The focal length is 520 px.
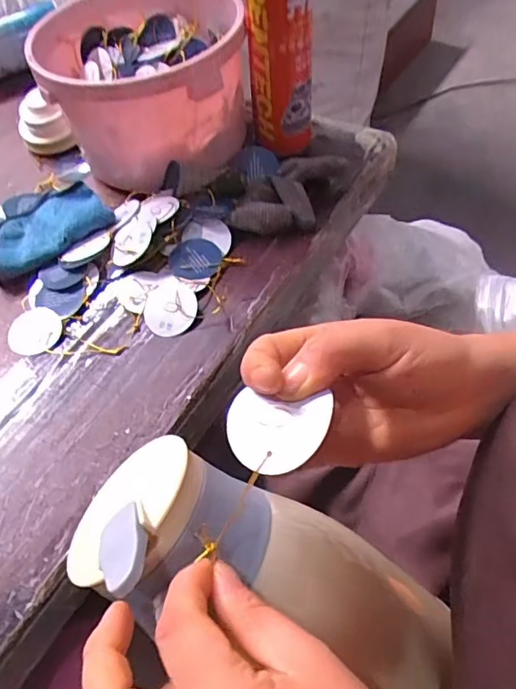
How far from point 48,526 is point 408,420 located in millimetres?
285

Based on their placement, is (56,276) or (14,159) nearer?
(56,276)

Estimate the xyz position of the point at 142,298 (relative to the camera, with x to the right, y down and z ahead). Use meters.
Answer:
(-0.111, -0.042, 0.507)

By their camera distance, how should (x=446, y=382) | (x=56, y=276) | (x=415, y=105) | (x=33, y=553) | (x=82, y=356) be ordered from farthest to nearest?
1. (x=415, y=105)
2. (x=56, y=276)
3. (x=82, y=356)
4. (x=33, y=553)
5. (x=446, y=382)

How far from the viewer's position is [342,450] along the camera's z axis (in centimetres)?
27.3

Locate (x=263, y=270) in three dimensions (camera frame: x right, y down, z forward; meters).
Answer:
(0.006, -0.071, 0.521)

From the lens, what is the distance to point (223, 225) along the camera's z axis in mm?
540

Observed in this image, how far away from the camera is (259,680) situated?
16.9 centimetres

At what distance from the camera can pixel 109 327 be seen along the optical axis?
1.622ft

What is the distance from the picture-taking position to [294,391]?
0.232 metres

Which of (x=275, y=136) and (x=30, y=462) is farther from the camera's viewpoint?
(x=275, y=136)

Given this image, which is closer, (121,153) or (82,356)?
(82,356)

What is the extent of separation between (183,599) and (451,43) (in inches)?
67.37

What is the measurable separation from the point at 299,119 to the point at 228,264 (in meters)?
0.190

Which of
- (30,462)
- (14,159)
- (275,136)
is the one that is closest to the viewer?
(30,462)

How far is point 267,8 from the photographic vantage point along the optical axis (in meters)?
0.508

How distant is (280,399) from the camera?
233 mm

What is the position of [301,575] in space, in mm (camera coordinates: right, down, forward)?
(23, 122, 265)

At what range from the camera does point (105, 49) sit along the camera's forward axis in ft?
1.990

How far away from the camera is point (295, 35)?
52.0cm

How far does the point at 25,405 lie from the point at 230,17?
1.516 ft

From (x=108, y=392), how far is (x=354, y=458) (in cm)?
25.4

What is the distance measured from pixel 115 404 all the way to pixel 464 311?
461 mm
